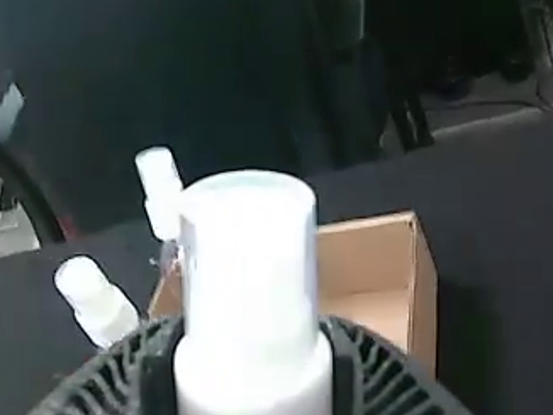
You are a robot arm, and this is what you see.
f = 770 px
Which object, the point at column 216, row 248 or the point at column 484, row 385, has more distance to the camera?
the point at column 484, row 385
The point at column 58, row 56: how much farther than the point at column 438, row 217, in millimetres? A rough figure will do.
300 millimeters
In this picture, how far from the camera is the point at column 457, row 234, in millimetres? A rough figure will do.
430 millimeters
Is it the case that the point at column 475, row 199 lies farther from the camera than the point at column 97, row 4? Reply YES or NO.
NO
